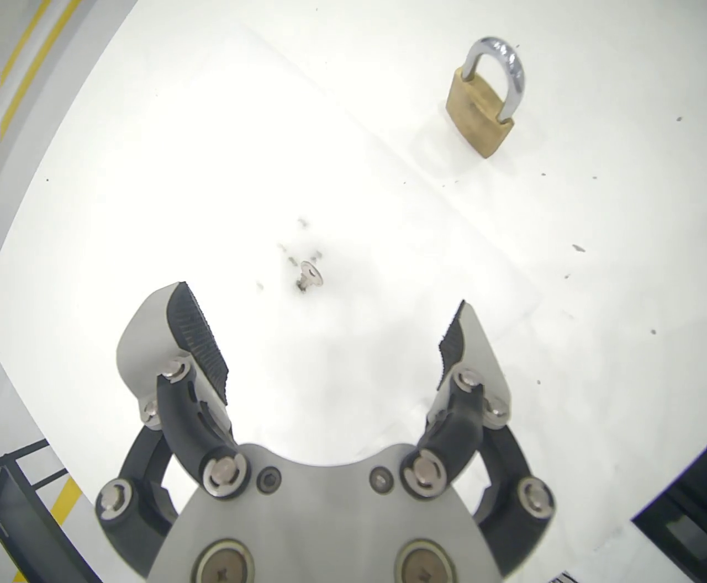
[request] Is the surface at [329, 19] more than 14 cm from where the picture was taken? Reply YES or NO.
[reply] YES
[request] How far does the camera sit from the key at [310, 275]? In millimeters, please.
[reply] I'd say 195 mm.
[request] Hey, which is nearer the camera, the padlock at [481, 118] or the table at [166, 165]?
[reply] It looks like the padlock is nearer.
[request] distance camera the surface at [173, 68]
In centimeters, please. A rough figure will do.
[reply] 22 cm, roughly.
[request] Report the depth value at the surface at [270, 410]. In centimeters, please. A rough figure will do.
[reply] Close to 21 cm.
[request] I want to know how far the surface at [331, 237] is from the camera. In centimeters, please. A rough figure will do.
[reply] 19 cm or so.
